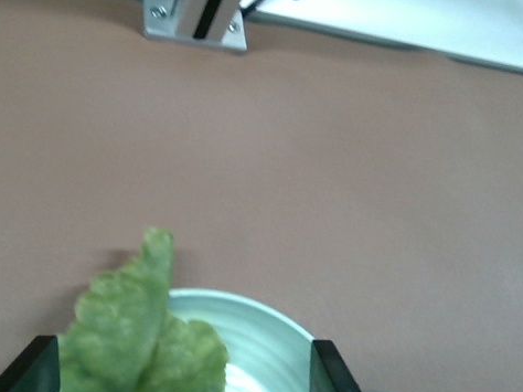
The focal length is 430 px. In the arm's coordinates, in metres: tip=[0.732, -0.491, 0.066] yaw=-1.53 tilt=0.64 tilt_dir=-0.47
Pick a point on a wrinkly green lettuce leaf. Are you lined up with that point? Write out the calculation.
Wrinkly green lettuce leaf: pixel (143, 370)
Going straight down, the gripper lands at: (159, 369)
Gap right in the image: about -0.009 m
Gap up in the image: about -0.002 m
Image right, in the arm's axes = (cos(yaw), sin(yaw)) = (cos(-1.53), sin(-1.53)) = (0.041, -0.999)
Image up, in the arm's axes = (-sin(yaw), cos(yaw)) = (0.999, 0.041)
Move = gap right * image right + gap up * image up = -0.009 * (0.041, -0.999) + (-0.002) * (0.999, 0.041) = (-0.002, 0.009) m
Goal = tip + move = (0.732, -0.491) + (-0.002, 0.009) = (0.730, -0.482) m
Distance to move = sqrt((-0.002)^2 + 0.009^2) = 0.009 m
Lined up (within 0.02 m)? 0.009 < 0.02, so yes
